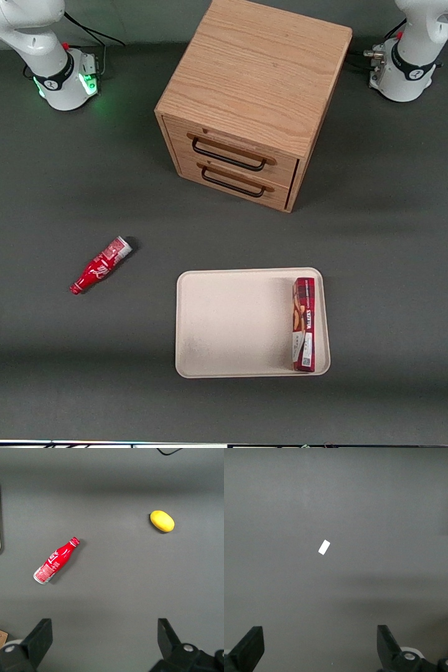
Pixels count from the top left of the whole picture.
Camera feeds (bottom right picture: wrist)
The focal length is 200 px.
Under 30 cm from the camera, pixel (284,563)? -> No
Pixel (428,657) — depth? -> Somewhere near 56 cm.
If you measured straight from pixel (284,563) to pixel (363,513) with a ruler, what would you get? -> Straight line: 25 cm.
